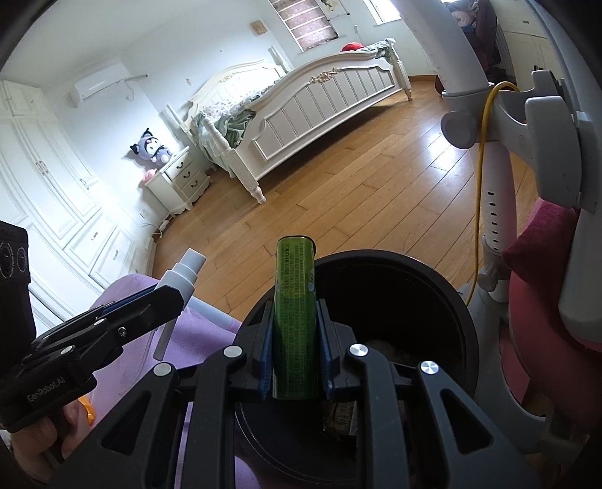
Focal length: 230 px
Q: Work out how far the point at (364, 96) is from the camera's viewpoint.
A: 1565 mm
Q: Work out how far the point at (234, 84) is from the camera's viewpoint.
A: 2665 mm
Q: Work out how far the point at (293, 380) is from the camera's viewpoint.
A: 88 mm
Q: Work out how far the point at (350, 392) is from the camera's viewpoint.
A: 66 mm
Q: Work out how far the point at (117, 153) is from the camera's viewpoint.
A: 1988 mm
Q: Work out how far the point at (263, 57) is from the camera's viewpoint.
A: 2649 mm
